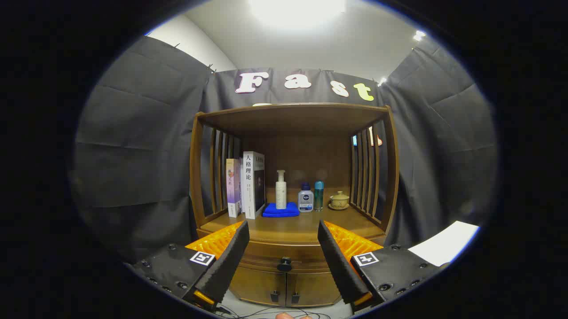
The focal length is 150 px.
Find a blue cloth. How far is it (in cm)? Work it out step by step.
Pixel: (290, 212)
Edges: (264, 210), (297, 208)
Span in pixels = sqrt((297 - 264)^2 + (210 - 208)^2) = 33 px
Real span ≈ 12.4 cm
Depth = focal length * real span / span in pixels = 150 * 12.4 / 33 = 56.4 cm
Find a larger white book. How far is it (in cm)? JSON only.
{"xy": [253, 158], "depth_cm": 48.8}
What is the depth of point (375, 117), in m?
0.37
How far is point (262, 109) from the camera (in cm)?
34.8
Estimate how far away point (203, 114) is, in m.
0.35
